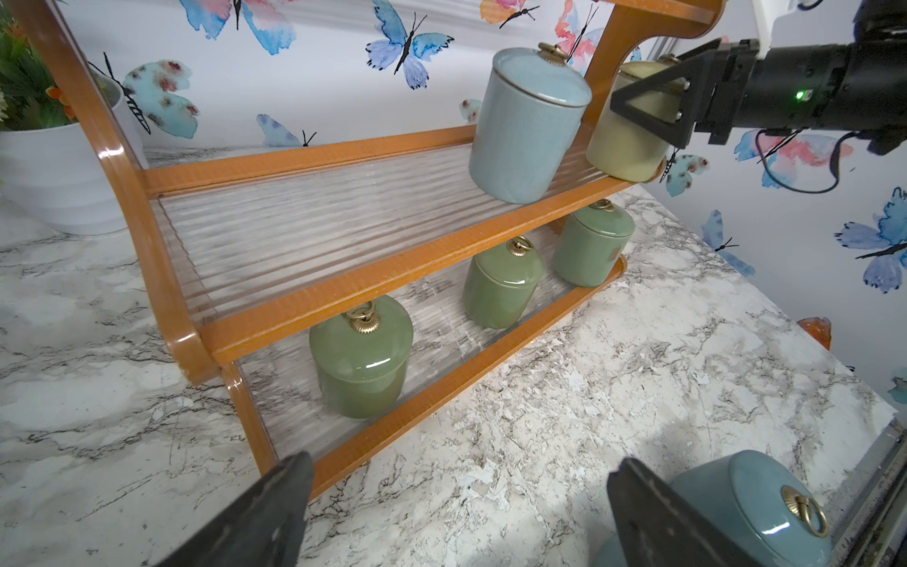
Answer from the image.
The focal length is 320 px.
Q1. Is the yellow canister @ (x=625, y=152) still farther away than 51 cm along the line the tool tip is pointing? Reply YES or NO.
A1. NO

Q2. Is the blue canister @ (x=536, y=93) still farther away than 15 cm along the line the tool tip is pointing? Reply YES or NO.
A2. YES

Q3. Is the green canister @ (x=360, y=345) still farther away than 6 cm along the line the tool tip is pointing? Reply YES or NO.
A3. YES

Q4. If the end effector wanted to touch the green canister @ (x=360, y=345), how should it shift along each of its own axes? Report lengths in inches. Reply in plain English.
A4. In the end effector's own frame, reaching the green canister @ (x=360, y=345) takes a move of 2.6 in left, 1.7 in down and 4.6 in forward.

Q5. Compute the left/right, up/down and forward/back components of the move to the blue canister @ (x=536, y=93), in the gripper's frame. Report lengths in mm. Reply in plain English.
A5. In the end effector's frame, the offset from the fingertips to the blue canister @ (x=536, y=93) is 53 mm right, 101 mm up and 185 mm forward.

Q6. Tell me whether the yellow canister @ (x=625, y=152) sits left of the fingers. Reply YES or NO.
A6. NO

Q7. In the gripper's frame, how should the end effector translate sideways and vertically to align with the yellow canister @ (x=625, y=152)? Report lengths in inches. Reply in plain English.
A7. Aligning the claw with the yellow canister @ (x=625, y=152) in the end effector's frame takes 6.8 in right and 2.3 in up.

